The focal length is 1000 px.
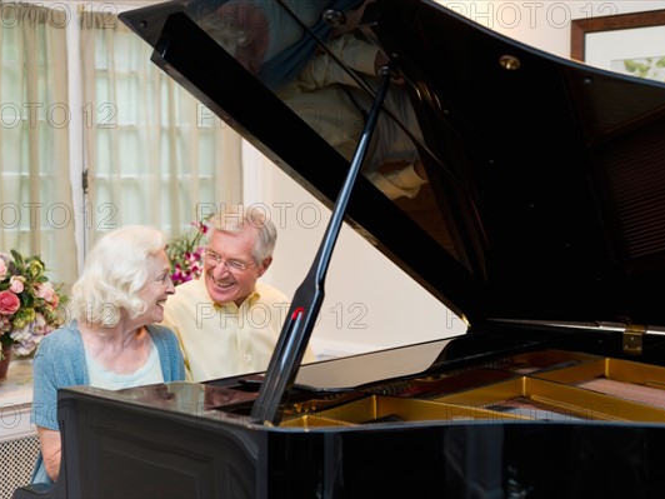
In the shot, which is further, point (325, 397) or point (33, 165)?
point (33, 165)

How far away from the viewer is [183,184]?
15.2 ft

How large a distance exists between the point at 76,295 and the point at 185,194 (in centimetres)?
238

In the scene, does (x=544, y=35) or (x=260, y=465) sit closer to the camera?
(x=260, y=465)

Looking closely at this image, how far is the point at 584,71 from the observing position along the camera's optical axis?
5.63ft

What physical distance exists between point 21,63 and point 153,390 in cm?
265

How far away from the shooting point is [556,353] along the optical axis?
256 centimetres

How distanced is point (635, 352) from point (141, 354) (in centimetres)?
120

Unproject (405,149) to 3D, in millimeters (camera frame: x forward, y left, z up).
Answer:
(2233, -164, 224)

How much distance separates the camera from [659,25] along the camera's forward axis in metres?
3.42

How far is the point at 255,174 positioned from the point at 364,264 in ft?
2.57

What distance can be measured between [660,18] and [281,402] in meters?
2.34

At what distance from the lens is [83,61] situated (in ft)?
14.2

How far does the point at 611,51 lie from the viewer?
3.54 metres

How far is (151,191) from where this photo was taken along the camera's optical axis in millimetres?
4520

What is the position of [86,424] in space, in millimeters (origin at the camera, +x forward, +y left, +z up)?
(1806, 447, -319)

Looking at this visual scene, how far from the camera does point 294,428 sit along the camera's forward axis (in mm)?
1612

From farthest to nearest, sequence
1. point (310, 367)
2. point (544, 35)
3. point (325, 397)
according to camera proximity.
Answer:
point (544, 35) > point (310, 367) > point (325, 397)

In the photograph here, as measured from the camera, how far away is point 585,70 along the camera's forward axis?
1711 mm

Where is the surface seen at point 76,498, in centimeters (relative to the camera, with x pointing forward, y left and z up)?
(186, 48, -47)

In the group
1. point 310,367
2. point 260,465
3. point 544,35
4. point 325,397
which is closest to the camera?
point 260,465

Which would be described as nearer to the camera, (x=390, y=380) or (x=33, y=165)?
(x=390, y=380)

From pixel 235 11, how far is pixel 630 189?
3.05 ft
